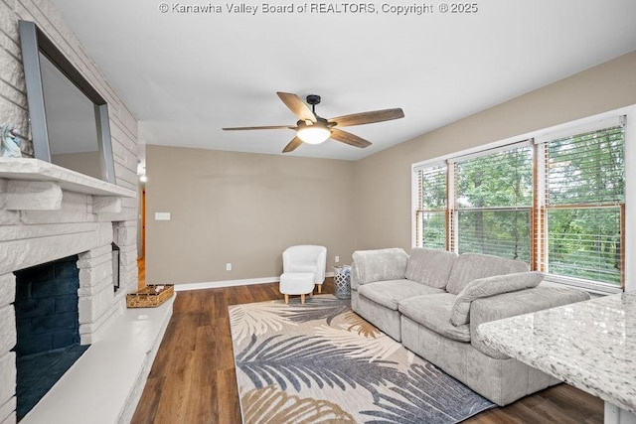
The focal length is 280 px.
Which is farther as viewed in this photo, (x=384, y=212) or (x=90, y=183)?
(x=384, y=212)

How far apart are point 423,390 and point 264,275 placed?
366 cm

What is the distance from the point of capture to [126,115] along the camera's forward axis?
312 cm

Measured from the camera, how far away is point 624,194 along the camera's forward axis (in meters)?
2.14

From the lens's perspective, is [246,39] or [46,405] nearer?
[46,405]

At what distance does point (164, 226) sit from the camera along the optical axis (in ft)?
15.3

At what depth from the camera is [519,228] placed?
2906 mm

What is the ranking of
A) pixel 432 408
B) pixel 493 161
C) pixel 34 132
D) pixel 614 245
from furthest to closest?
pixel 493 161 → pixel 614 245 → pixel 432 408 → pixel 34 132

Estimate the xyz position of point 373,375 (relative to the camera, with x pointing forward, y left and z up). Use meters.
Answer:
(2.23, -0.44, -1.30)

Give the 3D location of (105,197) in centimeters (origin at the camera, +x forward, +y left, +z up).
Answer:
(227, 171, 12)

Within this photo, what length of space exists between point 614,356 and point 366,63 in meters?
2.22

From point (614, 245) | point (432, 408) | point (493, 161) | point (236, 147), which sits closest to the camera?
point (432, 408)

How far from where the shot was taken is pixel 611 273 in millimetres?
2230

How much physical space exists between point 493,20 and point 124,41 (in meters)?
2.45

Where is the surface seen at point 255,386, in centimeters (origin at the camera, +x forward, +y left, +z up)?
(210, 46, -130)

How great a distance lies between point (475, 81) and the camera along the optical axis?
2518mm

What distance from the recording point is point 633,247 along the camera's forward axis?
81.4 inches

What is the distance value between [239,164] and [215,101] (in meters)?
2.18

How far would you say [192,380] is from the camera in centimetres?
217

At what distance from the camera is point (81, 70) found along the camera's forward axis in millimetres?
2051

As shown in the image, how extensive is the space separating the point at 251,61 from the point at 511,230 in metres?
3.01

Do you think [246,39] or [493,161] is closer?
[246,39]

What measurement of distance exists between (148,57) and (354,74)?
5.33 ft
